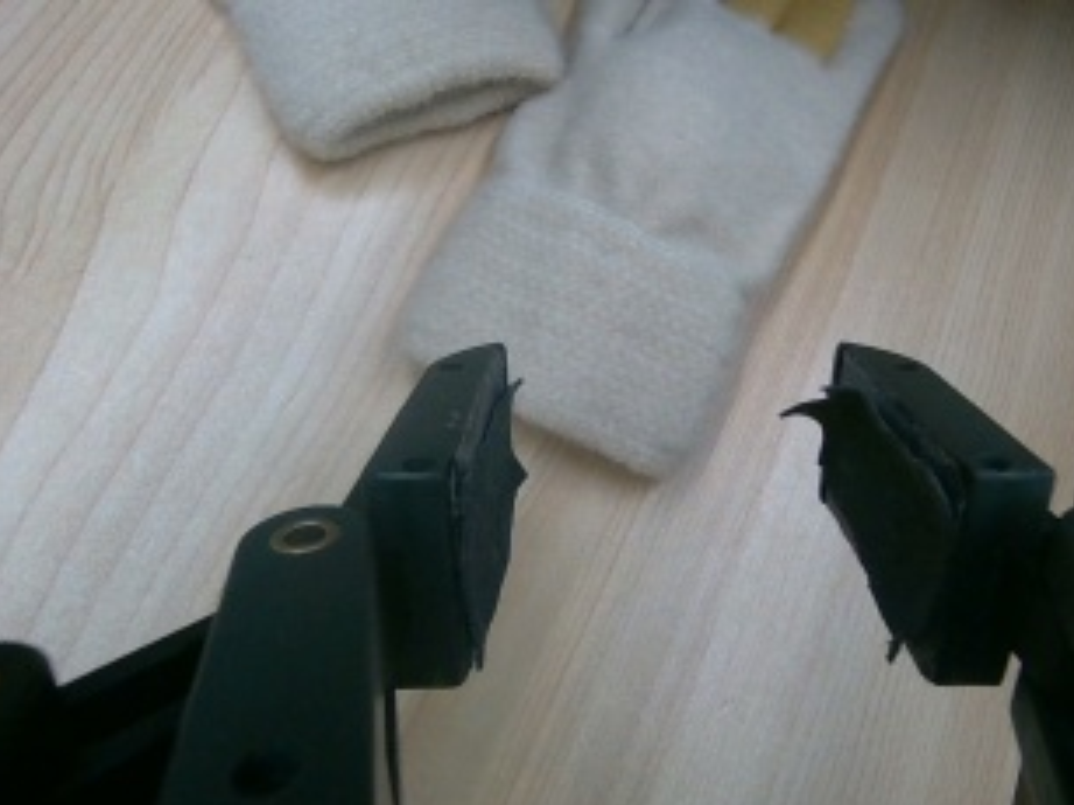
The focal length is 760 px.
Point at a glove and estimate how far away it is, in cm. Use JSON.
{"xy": [620, 236], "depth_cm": 18.1}
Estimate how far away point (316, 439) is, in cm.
17.3
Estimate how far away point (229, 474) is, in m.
0.167
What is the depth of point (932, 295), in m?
0.220
